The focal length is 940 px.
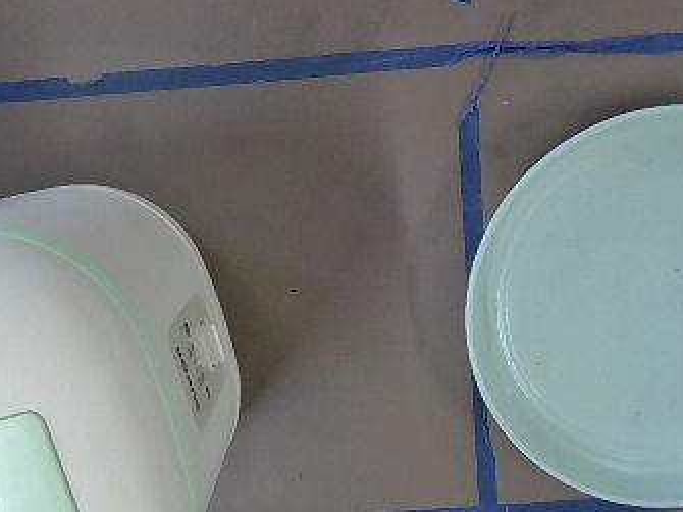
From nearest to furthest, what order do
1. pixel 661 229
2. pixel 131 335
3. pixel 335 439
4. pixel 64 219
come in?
1. pixel 131 335
2. pixel 64 219
3. pixel 661 229
4. pixel 335 439

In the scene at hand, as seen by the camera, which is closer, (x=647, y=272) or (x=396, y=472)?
(x=647, y=272)

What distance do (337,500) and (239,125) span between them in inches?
7.99

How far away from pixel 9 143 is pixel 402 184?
0.633 feet

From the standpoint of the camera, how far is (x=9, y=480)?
0.997 feet

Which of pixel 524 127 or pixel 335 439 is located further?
pixel 335 439

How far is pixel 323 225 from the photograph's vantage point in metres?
0.468

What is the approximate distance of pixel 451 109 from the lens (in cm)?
45.1

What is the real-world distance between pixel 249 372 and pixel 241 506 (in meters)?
0.076

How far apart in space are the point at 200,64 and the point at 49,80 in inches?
2.89

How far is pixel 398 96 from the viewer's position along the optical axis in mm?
452

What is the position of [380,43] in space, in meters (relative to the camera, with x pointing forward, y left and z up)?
(0.447, -0.018, 0.101)

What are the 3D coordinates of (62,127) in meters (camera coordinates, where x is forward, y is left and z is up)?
(0.466, 0.135, 0.062)

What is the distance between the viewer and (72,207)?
1.265ft

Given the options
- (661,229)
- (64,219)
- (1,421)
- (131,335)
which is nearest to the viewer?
(1,421)

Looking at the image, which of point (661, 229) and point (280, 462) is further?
point (280, 462)

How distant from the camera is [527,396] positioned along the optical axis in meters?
0.465

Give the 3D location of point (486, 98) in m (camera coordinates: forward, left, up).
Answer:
(0.449, -0.070, 0.076)

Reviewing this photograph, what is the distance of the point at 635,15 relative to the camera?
0.436 m

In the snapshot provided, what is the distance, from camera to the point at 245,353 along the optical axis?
486mm

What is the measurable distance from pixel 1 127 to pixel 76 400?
0.214 metres

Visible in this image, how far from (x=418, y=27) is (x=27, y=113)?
194 millimetres

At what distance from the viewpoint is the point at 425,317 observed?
47.6 cm
